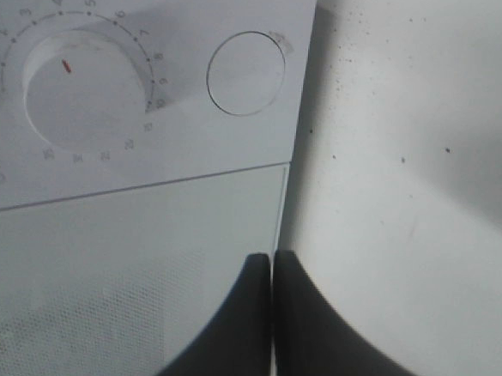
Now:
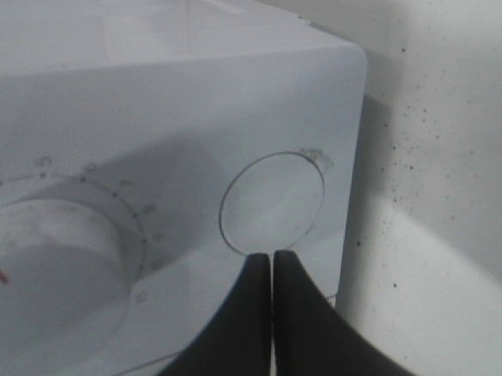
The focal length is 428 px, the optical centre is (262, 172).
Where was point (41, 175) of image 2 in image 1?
[88, 13]
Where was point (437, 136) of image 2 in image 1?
[367, 32]
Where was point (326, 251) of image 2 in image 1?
[284, 123]
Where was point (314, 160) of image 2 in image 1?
[278, 43]
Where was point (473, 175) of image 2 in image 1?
[387, 55]
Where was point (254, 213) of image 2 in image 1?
[232, 77]
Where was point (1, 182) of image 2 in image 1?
[61, 12]
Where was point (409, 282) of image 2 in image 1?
[343, 148]
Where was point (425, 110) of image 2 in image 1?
[361, 13]
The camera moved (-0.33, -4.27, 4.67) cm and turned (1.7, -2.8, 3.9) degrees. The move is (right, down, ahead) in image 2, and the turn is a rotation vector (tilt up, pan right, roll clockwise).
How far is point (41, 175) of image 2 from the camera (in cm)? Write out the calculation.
Match in image 1: (88, 13)
Lens distortion: small
Without the rotation = (88, 13) rotated by (-1.7, 2.8, -3.9) degrees = (104, 41)
Shift in y = 41 − 175 = -134 px
Pixels from centre = 41 − 172 = -131 px
Depth = (focal length × move down − pixels from centre × move ahead) ÷ shift = (428 × (-4.27) − (-131) × 4.67) ÷ (-134) = (-1827.56 − (-611.77)) ÷ (-134) = -1215.79 ÷ (-134) = 9.1 cm
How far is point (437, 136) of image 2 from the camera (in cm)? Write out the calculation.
Match in image 1: (367, 32)
Lens distortion: small
Without the rotation = (367, 32) rotated by (-1.7, 2.8, -3.9) degrees = (379, 37)
Shift in y = 37 − 136 = -99 px
Pixels from centre = 37 − 172 = -135 px
Depth = (focal length × move down − pixels from centre × move ahead) ÷ shift = (428 × (-4.27) − (-135) × 4.67) ÷ (-99) = (-1827.56 − (-630.45)) ÷ (-99) = -1197.11 ÷ (-99) = 12.1 cm
